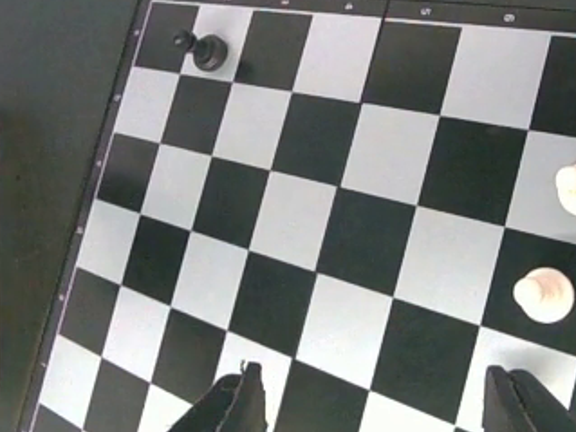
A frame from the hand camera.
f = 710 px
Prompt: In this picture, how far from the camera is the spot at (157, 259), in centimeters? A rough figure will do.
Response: approximately 30 centimeters

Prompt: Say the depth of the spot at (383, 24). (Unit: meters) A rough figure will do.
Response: approximately 0.25 meters

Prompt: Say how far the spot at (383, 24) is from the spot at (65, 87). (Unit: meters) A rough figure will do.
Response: approximately 0.20 meters

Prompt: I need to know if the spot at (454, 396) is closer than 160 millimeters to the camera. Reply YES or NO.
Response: NO

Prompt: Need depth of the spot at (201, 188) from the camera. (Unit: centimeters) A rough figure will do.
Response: approximately 29 centimeters

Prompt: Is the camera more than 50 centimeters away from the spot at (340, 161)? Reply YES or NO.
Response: NO

